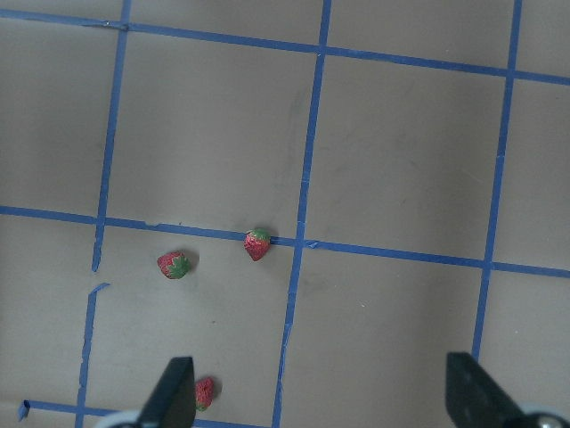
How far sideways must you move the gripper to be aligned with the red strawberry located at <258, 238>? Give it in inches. 1.9 in to the left.
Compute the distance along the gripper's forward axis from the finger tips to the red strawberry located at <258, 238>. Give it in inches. Approximately 12.7 in.
